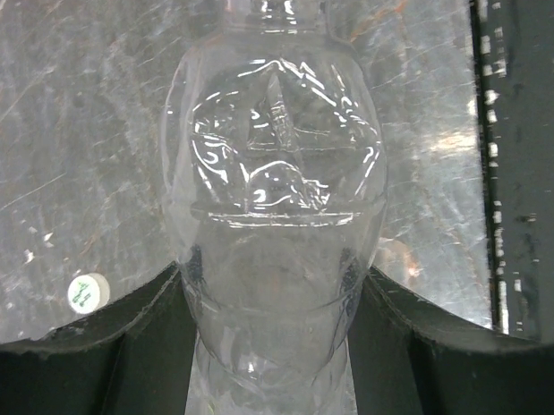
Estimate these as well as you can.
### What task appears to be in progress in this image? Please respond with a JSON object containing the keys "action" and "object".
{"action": "gripping", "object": "clear plastic bottle"}

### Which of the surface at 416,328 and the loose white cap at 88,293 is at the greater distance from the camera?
The loose white cap at 88,293

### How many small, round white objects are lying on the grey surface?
There is one small, round white object on the grey surface.

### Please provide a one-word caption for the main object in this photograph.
Bottle

